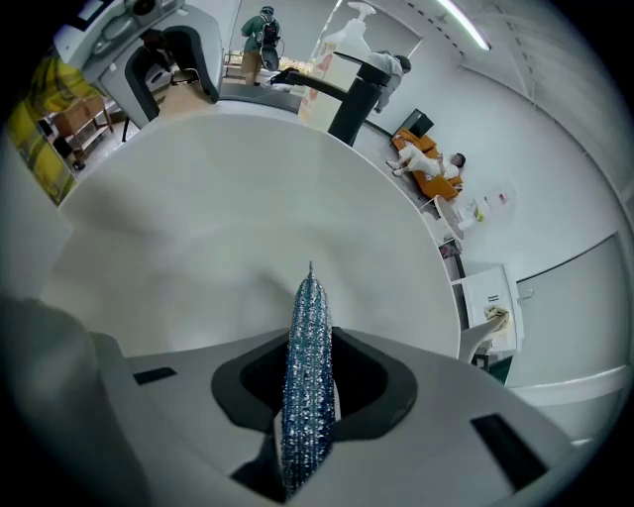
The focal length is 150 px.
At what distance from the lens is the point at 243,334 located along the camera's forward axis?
0.115 m

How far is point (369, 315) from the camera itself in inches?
5.43

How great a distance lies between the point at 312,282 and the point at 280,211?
9.0 centimetres

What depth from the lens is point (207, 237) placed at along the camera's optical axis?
5.05 inches

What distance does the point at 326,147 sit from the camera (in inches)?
5.01

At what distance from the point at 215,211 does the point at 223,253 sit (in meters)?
0.043

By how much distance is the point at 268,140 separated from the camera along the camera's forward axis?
0.374ft

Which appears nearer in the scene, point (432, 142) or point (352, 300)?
point (352, 300)

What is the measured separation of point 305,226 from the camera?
0.162 meters

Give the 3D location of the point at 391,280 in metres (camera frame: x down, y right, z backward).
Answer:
(0.026, 0.072, -0.136)

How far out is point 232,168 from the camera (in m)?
0.117

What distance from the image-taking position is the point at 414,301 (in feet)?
0.397

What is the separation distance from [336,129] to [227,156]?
0.683 feet

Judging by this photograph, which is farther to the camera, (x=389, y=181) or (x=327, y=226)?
(x=327, y=226)

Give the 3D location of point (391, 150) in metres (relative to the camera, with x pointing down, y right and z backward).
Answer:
(-2.184, 1.556, -2.599)

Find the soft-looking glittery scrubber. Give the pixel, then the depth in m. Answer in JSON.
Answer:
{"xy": [306, 307], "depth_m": 0.093}

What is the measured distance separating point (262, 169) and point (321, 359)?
16.0 centimetres

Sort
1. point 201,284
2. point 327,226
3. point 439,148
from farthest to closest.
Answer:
point 439,148 → point 327,226 → point 201,284
